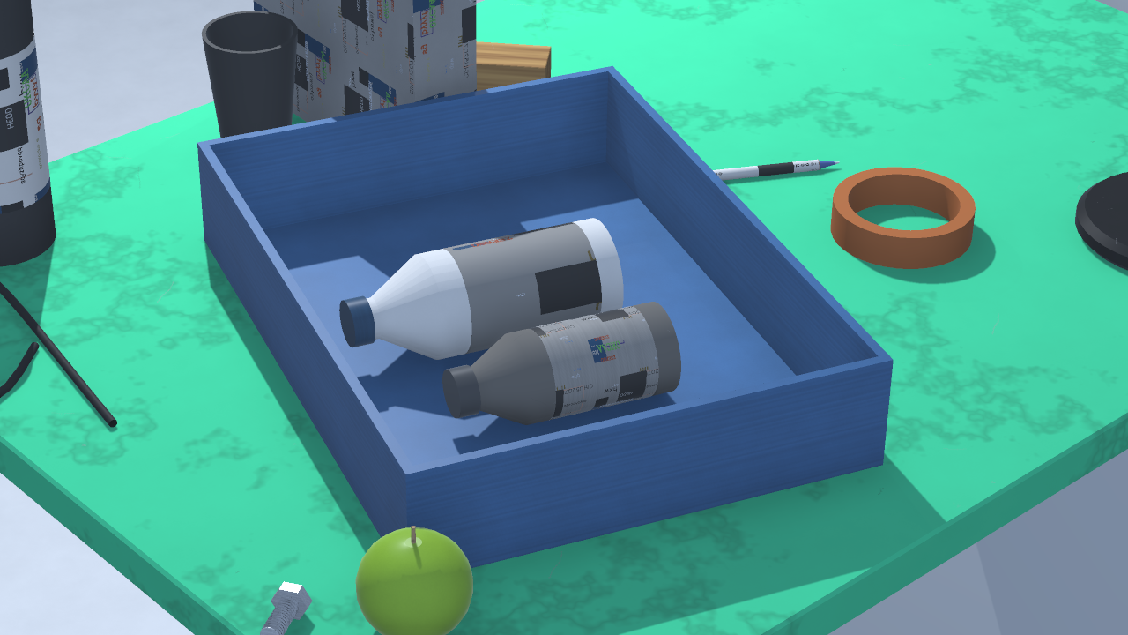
camera range to the point at 362,283 (centimetres): 169
farther item, the bolt located at 286,608 vs the point at 562,225: point at 562,225
range to the bottle located at 490,290 (centimetres): 158
nearer of the point at 205,96 and the cup located at 251,70: cup located at 251,70
camera-to-point at 1079,63 distance (centimetres): 198
distance from camera to the point at 392,332 (centimetres): 158
